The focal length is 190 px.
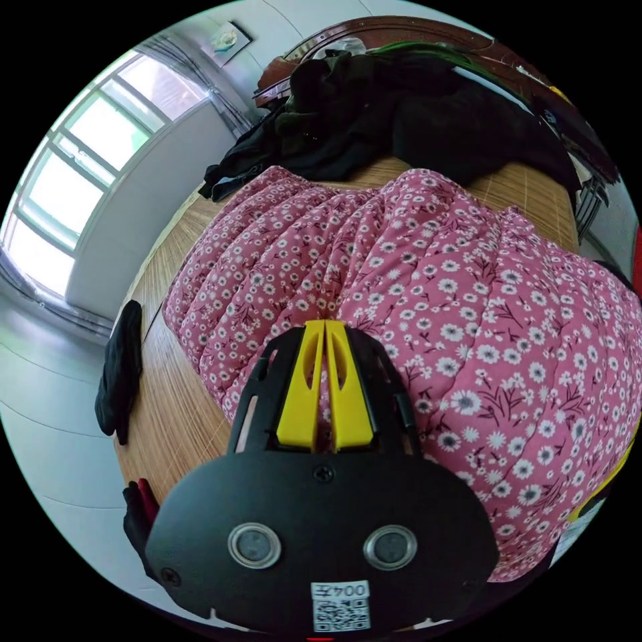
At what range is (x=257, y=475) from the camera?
0.143 feet

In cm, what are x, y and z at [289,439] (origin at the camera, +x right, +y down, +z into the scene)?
(-1.2, 4.0, 6.1)

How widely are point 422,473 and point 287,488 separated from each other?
0.041m

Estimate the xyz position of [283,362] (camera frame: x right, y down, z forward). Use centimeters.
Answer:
(-1.9, 1.7, 9.1)

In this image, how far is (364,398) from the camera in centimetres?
7.6

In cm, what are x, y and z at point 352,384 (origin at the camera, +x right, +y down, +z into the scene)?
(1.3, 2.5, 8.2)

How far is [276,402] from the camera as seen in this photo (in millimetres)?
72

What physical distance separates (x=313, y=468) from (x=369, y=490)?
1.8 cm

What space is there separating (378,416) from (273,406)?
4.2 centimetres

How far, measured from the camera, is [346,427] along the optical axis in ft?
0.215

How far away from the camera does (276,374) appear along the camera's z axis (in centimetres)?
8.5

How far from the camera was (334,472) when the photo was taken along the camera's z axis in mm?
46

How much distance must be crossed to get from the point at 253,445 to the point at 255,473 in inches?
0.54

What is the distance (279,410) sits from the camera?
0.071 m

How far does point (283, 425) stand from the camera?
65 mm

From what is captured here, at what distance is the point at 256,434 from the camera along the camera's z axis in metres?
0.061
